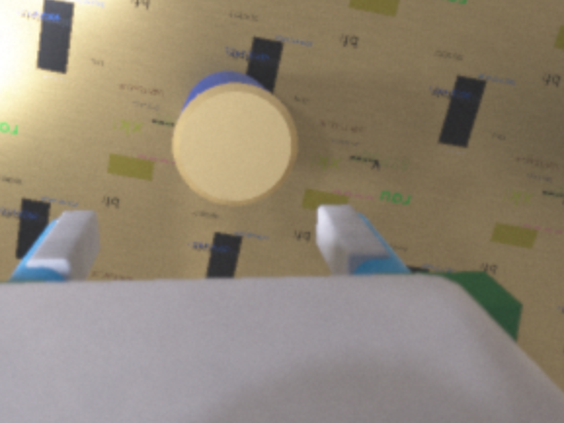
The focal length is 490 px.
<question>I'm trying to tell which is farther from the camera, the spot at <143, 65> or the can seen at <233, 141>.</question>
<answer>The spot at <143, 65>.</answer>
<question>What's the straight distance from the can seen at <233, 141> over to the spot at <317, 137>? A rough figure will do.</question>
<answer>6 in.</answer>
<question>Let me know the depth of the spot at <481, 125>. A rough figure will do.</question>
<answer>16 in.</answer>
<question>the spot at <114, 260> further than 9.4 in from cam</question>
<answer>Yes.</answer>
